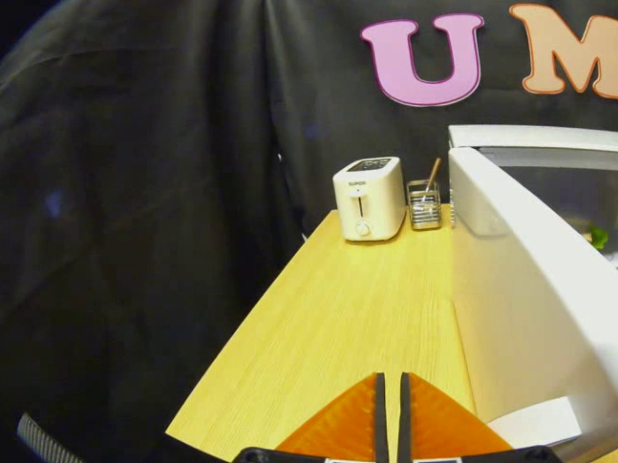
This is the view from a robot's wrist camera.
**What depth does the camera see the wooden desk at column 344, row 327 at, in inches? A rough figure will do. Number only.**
15

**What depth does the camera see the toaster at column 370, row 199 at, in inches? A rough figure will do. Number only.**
22

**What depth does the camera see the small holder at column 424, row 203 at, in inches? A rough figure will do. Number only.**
24

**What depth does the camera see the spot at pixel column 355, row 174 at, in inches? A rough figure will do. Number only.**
23

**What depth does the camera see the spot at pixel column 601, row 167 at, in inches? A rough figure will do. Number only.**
9

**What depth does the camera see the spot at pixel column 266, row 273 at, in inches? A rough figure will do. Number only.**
34

